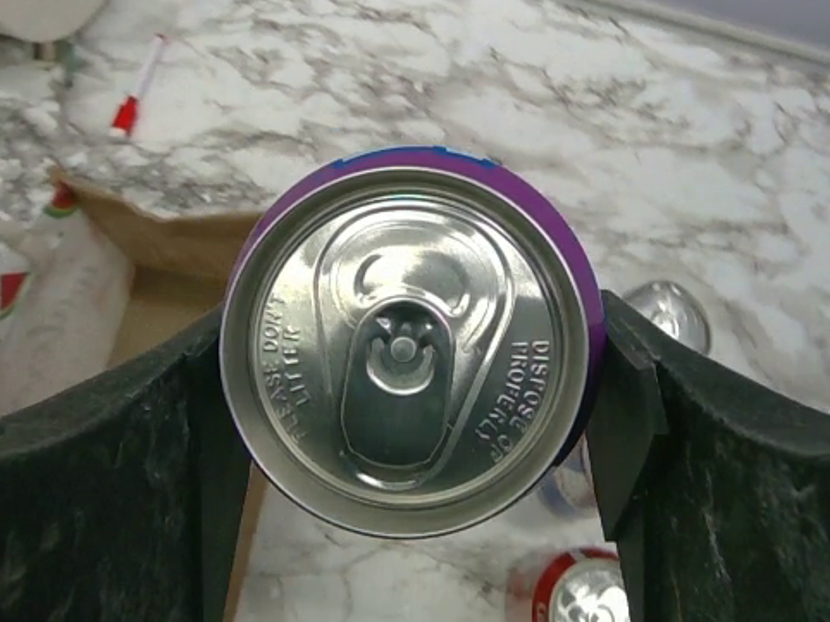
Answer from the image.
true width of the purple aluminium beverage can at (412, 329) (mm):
55
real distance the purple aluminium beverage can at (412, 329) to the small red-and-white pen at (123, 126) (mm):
538
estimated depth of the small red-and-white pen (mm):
556
